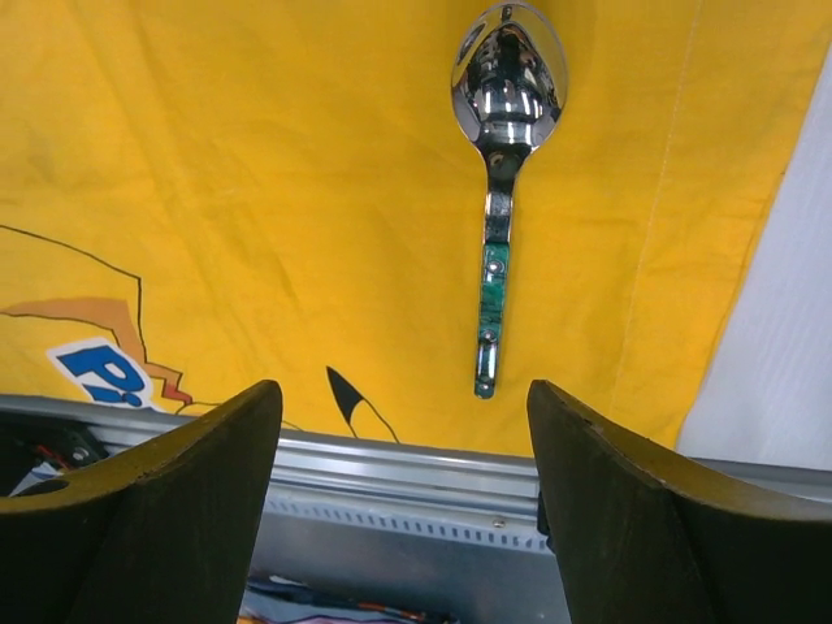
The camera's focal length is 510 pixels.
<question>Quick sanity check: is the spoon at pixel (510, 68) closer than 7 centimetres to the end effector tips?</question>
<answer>No</answer>
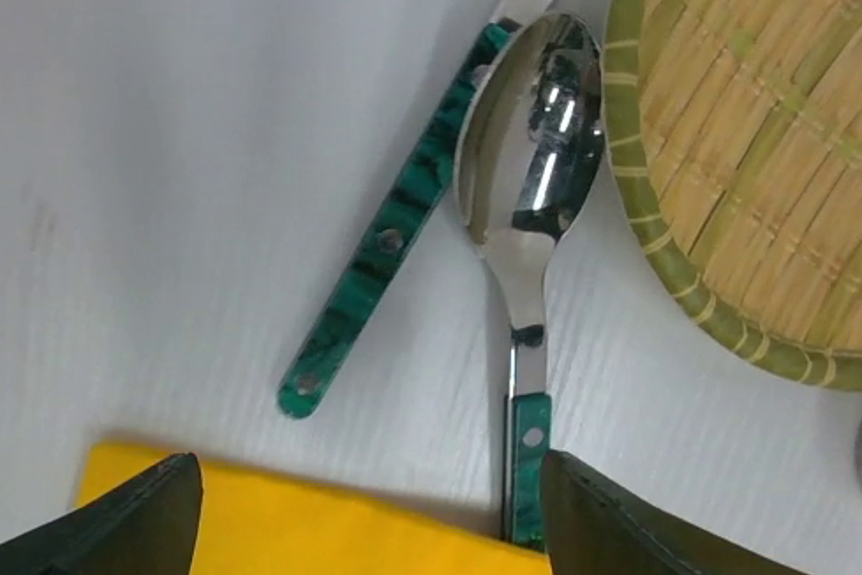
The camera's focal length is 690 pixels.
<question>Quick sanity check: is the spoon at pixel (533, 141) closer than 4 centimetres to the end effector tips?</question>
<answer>No</answer>
